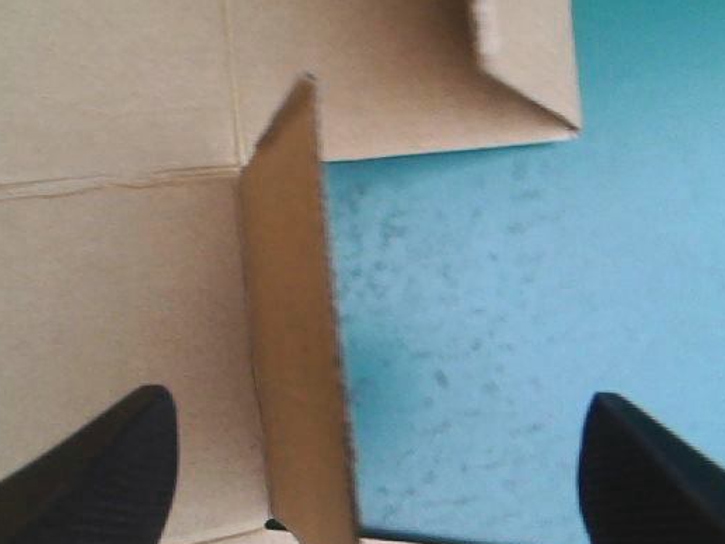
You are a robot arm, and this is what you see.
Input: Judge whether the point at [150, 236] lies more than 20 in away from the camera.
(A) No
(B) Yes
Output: A
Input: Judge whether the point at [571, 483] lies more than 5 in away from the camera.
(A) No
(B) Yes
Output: B
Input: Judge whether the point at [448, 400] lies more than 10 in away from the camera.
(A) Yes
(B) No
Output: B
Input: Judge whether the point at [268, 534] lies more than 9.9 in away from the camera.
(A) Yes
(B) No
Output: B
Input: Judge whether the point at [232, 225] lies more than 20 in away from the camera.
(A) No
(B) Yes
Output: A
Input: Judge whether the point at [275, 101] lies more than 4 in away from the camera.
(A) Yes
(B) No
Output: A
